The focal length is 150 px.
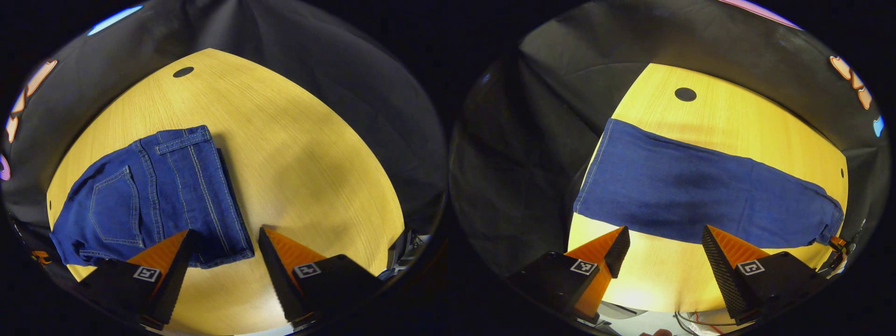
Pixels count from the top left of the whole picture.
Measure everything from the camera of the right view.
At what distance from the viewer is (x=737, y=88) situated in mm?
281

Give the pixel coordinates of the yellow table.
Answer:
(667,280)

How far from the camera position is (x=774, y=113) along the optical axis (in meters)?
0.286

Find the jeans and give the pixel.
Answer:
(695, 191)

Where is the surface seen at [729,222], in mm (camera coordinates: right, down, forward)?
(88, 92, 202)

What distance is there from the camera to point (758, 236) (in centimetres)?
20.2

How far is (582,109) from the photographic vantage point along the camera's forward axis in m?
0.464

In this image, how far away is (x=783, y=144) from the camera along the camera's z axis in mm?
261

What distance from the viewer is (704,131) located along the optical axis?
8.95 inches

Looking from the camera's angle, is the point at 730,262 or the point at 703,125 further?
the point at 703,125

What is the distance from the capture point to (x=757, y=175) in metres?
0.229

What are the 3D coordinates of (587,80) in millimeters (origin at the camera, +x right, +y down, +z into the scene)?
(-271, -328, 350)

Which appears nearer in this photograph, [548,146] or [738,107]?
[738,107]

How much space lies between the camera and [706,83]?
266 mm

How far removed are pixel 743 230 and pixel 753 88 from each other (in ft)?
1.199

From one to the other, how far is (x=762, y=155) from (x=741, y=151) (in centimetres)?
5.1

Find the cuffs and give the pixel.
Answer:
(592, 168)

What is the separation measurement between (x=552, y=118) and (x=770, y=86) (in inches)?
27.70

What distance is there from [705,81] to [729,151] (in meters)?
0.187
